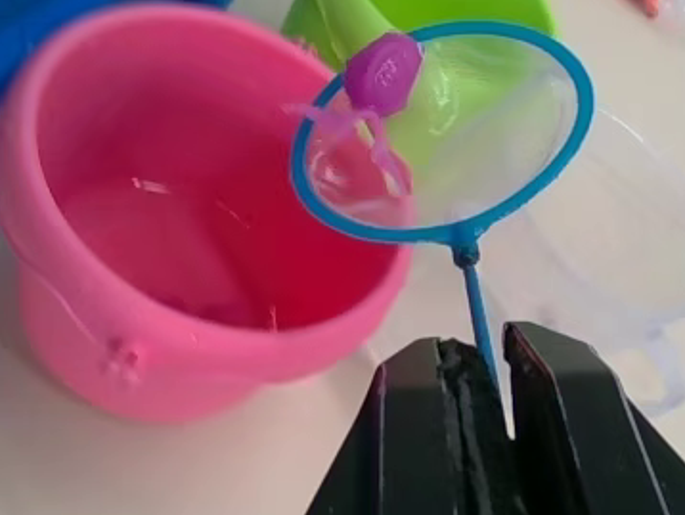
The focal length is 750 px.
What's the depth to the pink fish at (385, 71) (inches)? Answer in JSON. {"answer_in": 7.3}
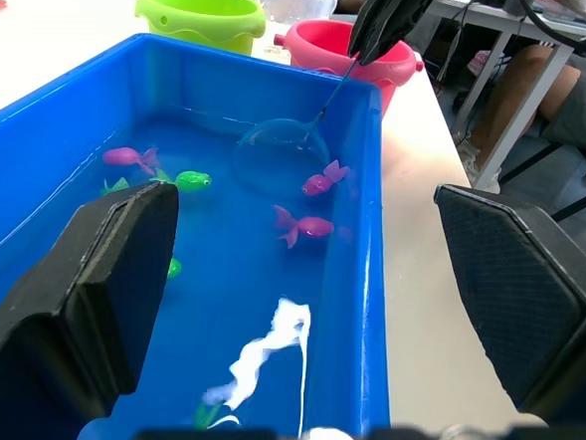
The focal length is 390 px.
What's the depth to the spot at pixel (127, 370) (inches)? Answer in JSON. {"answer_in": 2.6}
